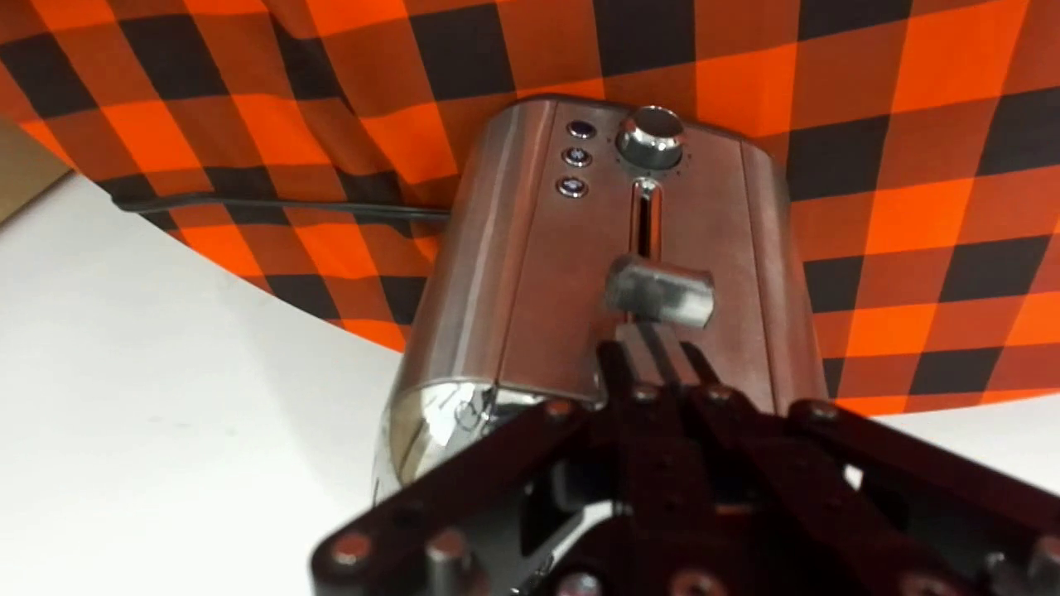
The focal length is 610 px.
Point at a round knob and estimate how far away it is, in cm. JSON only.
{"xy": [651, 136], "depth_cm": 22.7}
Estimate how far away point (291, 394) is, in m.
0.529
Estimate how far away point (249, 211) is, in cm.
35.7
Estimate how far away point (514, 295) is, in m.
0.190
